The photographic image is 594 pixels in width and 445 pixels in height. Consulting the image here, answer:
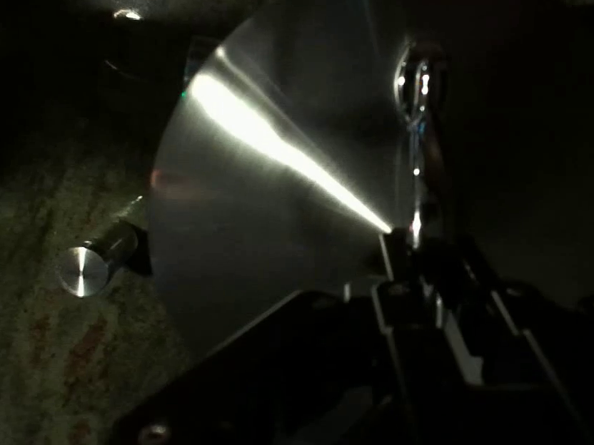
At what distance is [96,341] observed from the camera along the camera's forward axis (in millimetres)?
578

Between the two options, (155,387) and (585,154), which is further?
(155,387)

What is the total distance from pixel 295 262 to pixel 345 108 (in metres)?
0.057

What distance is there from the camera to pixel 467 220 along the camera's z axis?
18.4cm

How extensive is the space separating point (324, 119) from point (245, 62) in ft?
0.101

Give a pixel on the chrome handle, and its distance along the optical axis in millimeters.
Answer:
(418, 95), 158 millimeters

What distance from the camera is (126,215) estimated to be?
0.539 m

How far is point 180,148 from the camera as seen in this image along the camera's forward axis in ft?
0.573

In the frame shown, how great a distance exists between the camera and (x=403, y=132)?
17.1cm

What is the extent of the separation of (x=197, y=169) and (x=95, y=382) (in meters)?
0.494

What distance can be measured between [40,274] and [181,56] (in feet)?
0.873

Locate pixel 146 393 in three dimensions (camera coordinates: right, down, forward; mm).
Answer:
(-166, 190, 596)

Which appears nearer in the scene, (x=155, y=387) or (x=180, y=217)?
(x=180, y=217)

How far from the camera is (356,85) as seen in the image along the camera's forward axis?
16.8cm

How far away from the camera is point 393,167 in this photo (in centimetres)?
17.5

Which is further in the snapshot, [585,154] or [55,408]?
[55,408]

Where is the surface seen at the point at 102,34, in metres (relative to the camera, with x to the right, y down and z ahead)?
(-0.177, -0.173, 0.491)

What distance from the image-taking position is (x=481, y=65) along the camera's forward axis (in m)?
0.167
